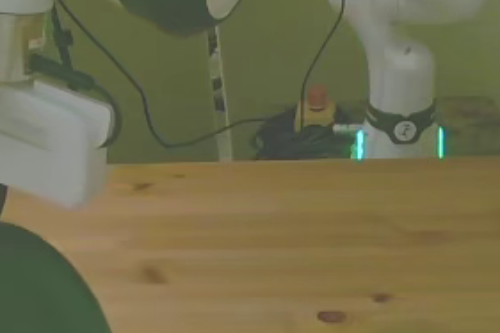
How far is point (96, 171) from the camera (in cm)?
48.8
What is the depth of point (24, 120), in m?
0.465
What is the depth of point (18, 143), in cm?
47.1
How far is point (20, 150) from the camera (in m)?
0.473
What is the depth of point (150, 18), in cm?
46.0
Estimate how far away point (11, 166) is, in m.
0.479
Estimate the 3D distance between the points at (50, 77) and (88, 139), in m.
0.049
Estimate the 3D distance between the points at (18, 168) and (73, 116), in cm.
6.1
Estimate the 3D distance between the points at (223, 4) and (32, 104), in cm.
14.2
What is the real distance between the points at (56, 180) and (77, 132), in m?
0.041
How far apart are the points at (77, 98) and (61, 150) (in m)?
0.036
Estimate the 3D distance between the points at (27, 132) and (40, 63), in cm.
4.8
